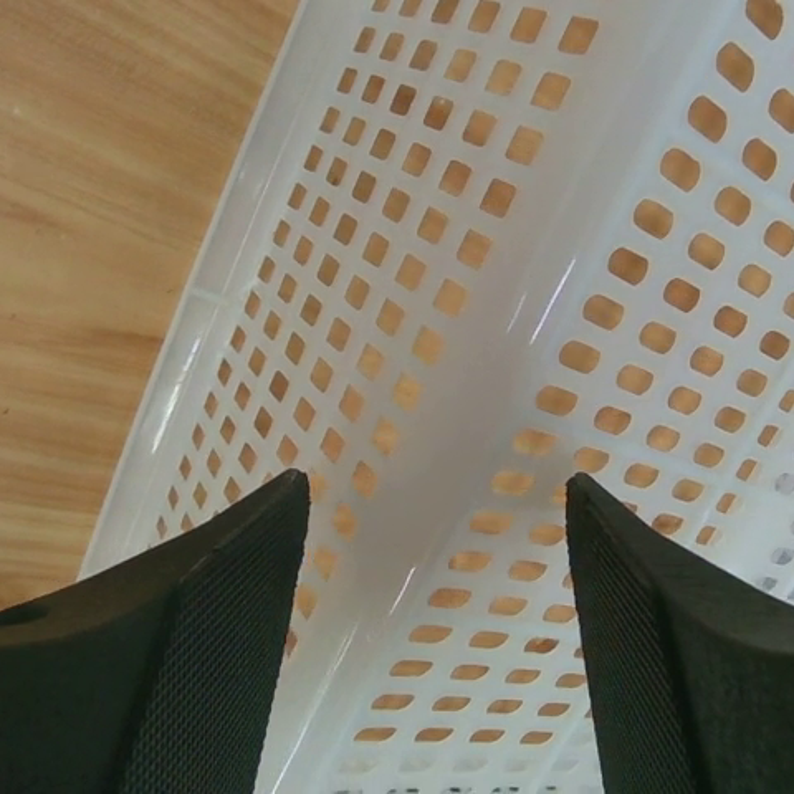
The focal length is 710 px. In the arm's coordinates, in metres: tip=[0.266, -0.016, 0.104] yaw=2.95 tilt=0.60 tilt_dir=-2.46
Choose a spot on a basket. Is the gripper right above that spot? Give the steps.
Basket: at (720, 252)
Going straight down, the gripper lands at: (435, 486)
Offset right in the image ≈ 0.055 m
Offset up in the image ≈ 0.047 m
Image right, in the arm's axes = (cos(yaw), sin(yaw)) = (cos(2.95), sin(2.95)) = (-0.982, 0.190)
Image up, in the arm's axes = (-sin(yaw), cos(yaw)) = (-0.190, -0.982)
Move = offset right * image right + offset up * image up = 0.055 * (-0.982, 0.190) + 0.047 * (-0.190, -0.982) = (-0.063, -0.036) m
New position = tip + move = (0.266, -0.016) + (-0.063, -0.036) = (0.203, -0.052) m
Length of the move = sqrt((-0.063)^2 + (-0.036)^2) = 0.073 m
Lined up (within 0.02 m)? 0.073 >= 0.02, so no
